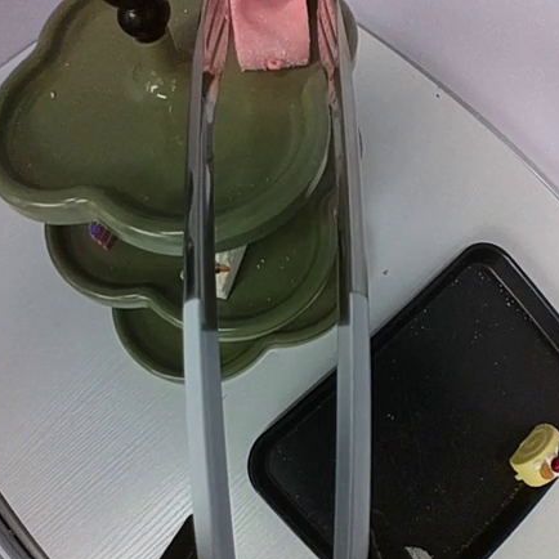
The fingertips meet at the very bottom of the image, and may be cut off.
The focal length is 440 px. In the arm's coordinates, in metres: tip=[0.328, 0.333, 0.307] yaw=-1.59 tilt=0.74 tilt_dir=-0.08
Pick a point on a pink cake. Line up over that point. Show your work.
Pink cake: pixel (267, 32)
Where the gripper would land: (269, 459)
Gap right in the image ≈ -0.004 m
Gap up in the image ≈ 0.189 m
Image right, in the arm's axes = (cos(yaw), sin(yaw)) = (cos(-1.59), sin(-1.59)) = (-0.019, -1.000)
Image up, in the arm's axes = (-sin(yaw), cos(yaw)) = (1.000, -0.019)
Move = gap right × image right + gap up × image up = -0.004 × (-0.019, -1.000) + 0.189 × (1.000, -0.019) = (0.189, 0.000) m
New position = tip + move = (0.328, 0.333) + (0.189, 0.000) = (0.517, 0.333) m
Distance to move = √(0.189² + 0.000²) = 0.189 m
Lined up before the move (within 0.02 m)? 0.189 ≥ 0.02, so no
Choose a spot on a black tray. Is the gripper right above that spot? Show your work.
Black tray: pixel (451, 424)
Where the gripper would land: (269, 459)
Gap right in the image ≈ 0.178 m
Gap up in the image ≈ 0.025 m
Image right, in the arm's axes = (cos(yaw), sin(yaw)) = (cos(-1.59), sin(-1.59)) = (-0.019, -1.000)
Image up, in the arm's axes = (-sin(yaw), cos(yaw)) = (1.000, -0.019)
Move = gap right × image right + gap up × image up = 0.178 × (-0.019, -1.000) + 0.025 × (1.000, -0.019) = (0.022, -0.178) m
New position = tip + move = (0.328, 0.333) + (0.022, -0.178) = (0.350, 0.155) m
Distance to move = √(0.022² + (-0.178)²) = 0.179 m
Lined up (within 0.02 m)? 0.179 ≥ 0.02, so no
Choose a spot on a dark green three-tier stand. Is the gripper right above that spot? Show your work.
Dark green three-tier stand: pixel (119, 126)
Where the gripper would land: (269, 459)
Gap right in the image ≈ -0.076 m
Gap up in the image ≈ 0.166 m
Image right, in the arm's axes = (cos(yaw), sin(yaw)) = (cos(-1.59), sin(-1.59)) = (-0.019, -1.000)
Image up, in the arm's axes = (-sin(yaw), cos(yaw)) = (1.000, -0.019)
Move = gap right × image right + gap up × image up = -0.076 × (-0.019, -1.000) + 0.166 × (1.000, -0.019) = (0.167, 0.073) m
New position = tip + move = (0.328, 0.333) + (0.167, 0.073) = (0.495, 0.406) m
Distance to move = √(0.167² + 0.073²) = 0.182 m
Lined up (within 0.02 m)? 0.182 ≥ 0.02, so no
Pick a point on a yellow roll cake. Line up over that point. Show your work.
Yellow roll cake: pixel (540, 454)
Where the gripper would land: (269, 459)
Gap right in the image ≈ 0.250 m
Gap up in the image ≈ -0.012 m
Image right, in the arm's axes = (cos(yaw), sin(yaw)) = (cos(-1.59), sin(-1.59)) = (-0.019, -1.000)
Image up, in the arm's axes = (-sin(yaw), cos(yaw)) = (1.000, -0.019)
Move = gap right × image right + gap up × image up = 0.250 × (-0.019, -1.000) + (-0.012) × (1.000, -0.019) = (-0.017, -0.250) m
New position = tip + move = (0.328, 0.333) + (-0.017, -0.250) = (0.311, 0.083) m
Distance to move = √((-0.017)² + (-0.250)²) = 0.251 m
Lined up before the move (within 0.02 m)? 0.251 ≥ 0.02, so no
